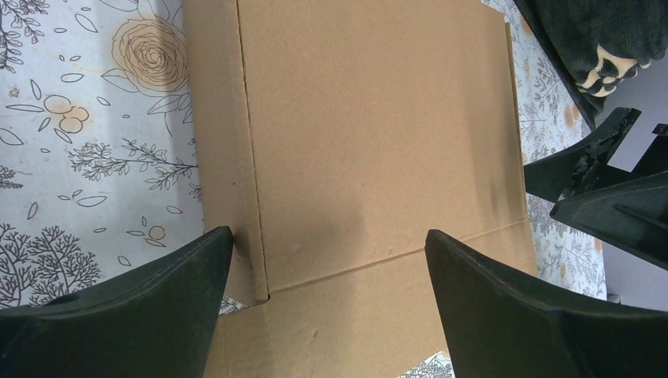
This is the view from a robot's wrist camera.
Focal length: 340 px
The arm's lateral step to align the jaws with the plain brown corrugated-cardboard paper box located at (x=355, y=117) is 13 mm right.
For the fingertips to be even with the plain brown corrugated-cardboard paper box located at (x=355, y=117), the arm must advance 64 mm.
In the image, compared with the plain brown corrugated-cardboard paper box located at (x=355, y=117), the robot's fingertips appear lower.
